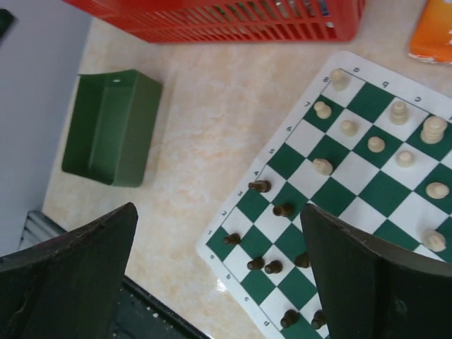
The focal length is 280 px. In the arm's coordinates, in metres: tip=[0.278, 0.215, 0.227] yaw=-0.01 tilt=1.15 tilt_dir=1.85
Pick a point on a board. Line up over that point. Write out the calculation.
Board: at (377, 195)
Going straight down, the gripper lands at: (316, 217)
Gap right in the picture ≈ 0.067 m
Gap up in the picture ≈ 0.023 m
Picture right, in the arm's axes = (cos(yaw), sin(yaw)) = (cos(-0.01), sin(-0.01)) = (1.000, -0.010)
Picture up, in the arm's axes = (-sin(yaw), cos(yaw)) = (0.010, 1.000)
Move = gap right × picture right + gap up × picture up = 0.067 × (1.000, -0.010) + 0.023 × (0.010, 1.000) = (0.067, 0.022) m
New position = tip + move = (0.278, 0.215) + (0.067, 0.022) = (0.345, 0.237) m
Length of the move = √(0.067² + 0.022²) = 0.071 m
Lined up to begin with (within 0.02 m)? 0.071 ≥ 0.02, so no
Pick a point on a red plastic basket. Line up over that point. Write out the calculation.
Red plastic basket: at (170, 20)
Going straight down, the gripper lands at: (316, 217)
Gap right in the picture ≈ -0.165 m
Gap up in the picture ≈ 0.275 m
Picture right, in the arm's axes = (cos(yaw), sin(yaw)) = (cos(-0.01), sin(-0.01)) = (1.000, -0.010)
Picture up, in the arm's axes = (-sin(yaw), cos(yaw)) = (0.010, 1.000)
Move = gap right × picture right + gap up × picture up = -0.165 × (1.000, -0.010) + 0.275 × (0.010, 1.000) = (-0.162, 0.277) m
New position = tip + move = (0.278, 0.215) + (-0.162, 0.277) = (0.116, 0.492) m
Length of the move = √((-0.162)² + 0.277²) = 0.321 m
Lined up to begin with (within 0.02 m)? 0.321 ≥ 0.02, so no
